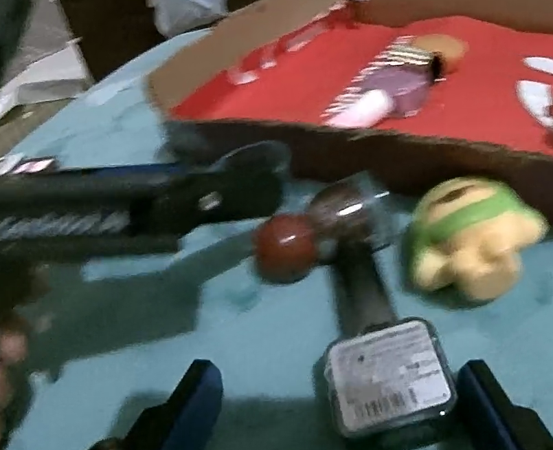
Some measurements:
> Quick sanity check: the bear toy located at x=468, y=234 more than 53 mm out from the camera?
Yes.
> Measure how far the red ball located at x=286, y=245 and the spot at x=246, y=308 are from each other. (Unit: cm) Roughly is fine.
3 cm.
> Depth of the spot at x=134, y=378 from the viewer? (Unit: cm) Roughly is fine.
15 cm.
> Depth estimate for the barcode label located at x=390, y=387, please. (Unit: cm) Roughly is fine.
10 cm.
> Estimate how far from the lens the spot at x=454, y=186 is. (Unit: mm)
138 mm.
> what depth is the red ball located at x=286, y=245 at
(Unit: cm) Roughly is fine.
15 cm.
